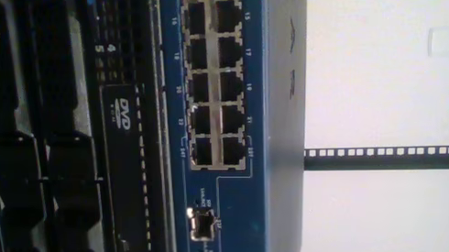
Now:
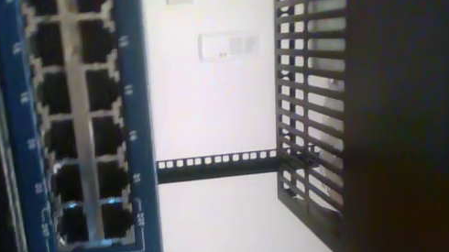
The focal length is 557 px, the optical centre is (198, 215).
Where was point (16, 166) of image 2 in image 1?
[167, 104]
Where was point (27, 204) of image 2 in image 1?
[172, 132]
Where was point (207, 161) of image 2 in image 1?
[400, 152]
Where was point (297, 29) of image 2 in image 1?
out of view
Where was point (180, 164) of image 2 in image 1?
[370, 153]
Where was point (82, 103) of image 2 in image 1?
[215, 61]
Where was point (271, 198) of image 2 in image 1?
out of view
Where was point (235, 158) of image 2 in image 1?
[430, 152]
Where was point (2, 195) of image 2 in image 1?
[154, 123]
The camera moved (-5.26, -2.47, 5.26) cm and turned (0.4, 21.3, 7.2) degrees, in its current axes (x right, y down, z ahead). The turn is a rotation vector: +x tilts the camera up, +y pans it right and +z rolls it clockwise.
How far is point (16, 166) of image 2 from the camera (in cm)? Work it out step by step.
Match in image 1: (167, 104)
Lens distortion: small
Corrected for the turn = (167, 104) rotated by (-0.4, -21.3, -7.2) degrees = (-71, 116)
Disparity in x = -71 − 16 = -87 px
Pixels from centre = -71 − 198 = -269 px
Depth = (focal length × move right − pixels from centre × move ahead) / disparity = (557 × (-5.26) − (-269) × 5.26) / (-87) = (-2929.82 − (-1414.94)) / (-87) = -1514.88 / (-87) = 17.4 cm
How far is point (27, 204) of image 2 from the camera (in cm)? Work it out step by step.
Match in image 1: (172, 132)
Lens distortion: small
Corrected for the turn = (172, 132) rotated by (-0.4, -21.3, -7.2) degrees = (-60, 146)
Disparity in x = -60 − 27 = -87 px
Pixels from centre = -60 − 198 = -258 px
Depth = (focal length × move right − pixels from centre × move ahead) / disparity = (557 × (-5.26) − (-258) × 5.26) / (-87) = (-2929.82 − (-1357.08)) / (-87) = -1572.74 / (-87) = 18.1 cm
